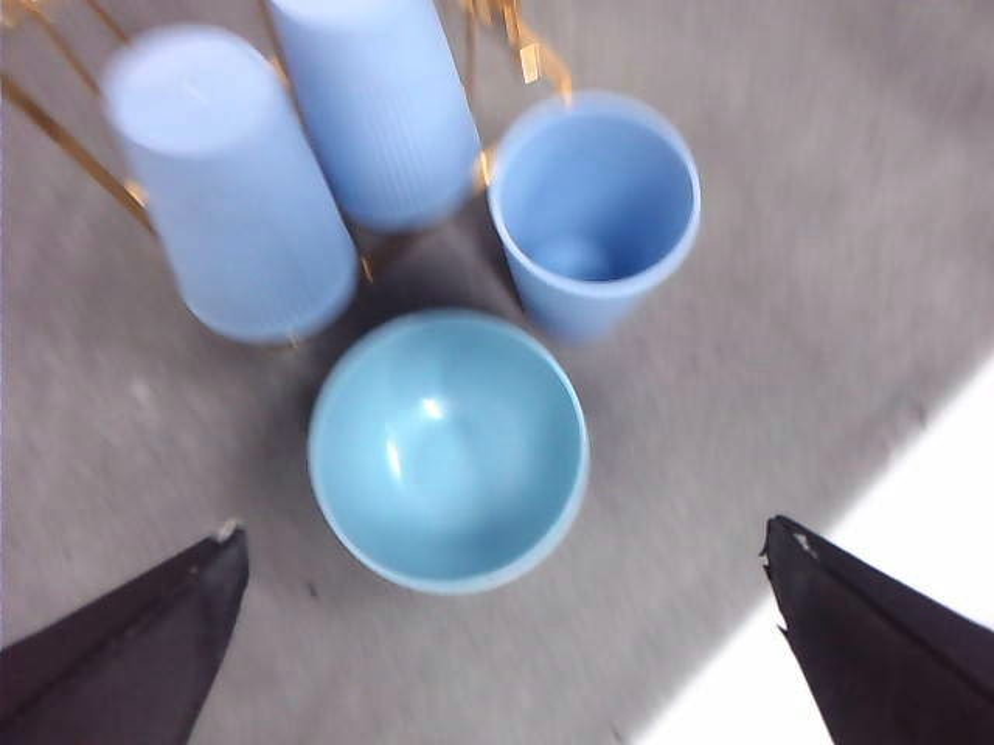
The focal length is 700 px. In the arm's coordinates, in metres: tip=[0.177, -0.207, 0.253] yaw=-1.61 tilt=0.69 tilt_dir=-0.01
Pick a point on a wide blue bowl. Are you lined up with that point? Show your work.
Wide blue bowl: at (451, 453)
Going straight down, the gripper lands at: (523, 589)
Error right in the picture ≈ -0.037 m
Error up in the picture ≈ 0.066 m
Picture right, in the arm's axes = (cos(yaw), sin(yaw)) = (cos(-1.61), sin(-1.61)) = (-0.039, -0.999)
Picture up, in the arm's axes = (-sin(yaw), cos(yaw)) = (0.999, -0.039)
Move = error right × picture right + error up × picture up = -0.037 × (-0.039, -0.999) + 0.066 × (0.999, -0.039) = (0.067, 0.034) m
New position = tip + move = (0.177, -0.207) + (0.067, 0.034) = (0.244, -0.173) m
Distance to move = √(0.067² + 0.034²) = 0.075 m
Lined up (within 0.02 m)? 0.075 ≥ 0.02, so no
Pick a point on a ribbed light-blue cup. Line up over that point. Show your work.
Ribbed light-blue cup: at (381, 97)
Going straight down, the gripper lands at: (523, 589)
Error right in the picture ≈ -0.054 m
Error up in the picture ≈ 0.185 m
Picture right, in the arm's axes = (cos(yaw), sin(yaw)) = (cos(-1.61), sin(-1.61)) = (-0.039, -0.999)
Picture up, in the arm's axes = (-sin(yaw), cos(yaw)) = (0.999, -0.039)
Move = error right × picture right + error up × picture up = -0.054 × (-0.039, -0.999) + 0.185 × (0.999, -0.039) = (0.187, 0.047) m
New position = tip + move = (0.177, -0.207) + (0.187, 0.047) = (0.364, -0.160) m
Distance to move = √(0.187² + 0.047²) = 0.193 m
Lined up before the move (within 0.02 m)? 0.193 ≥ 0.02, so no
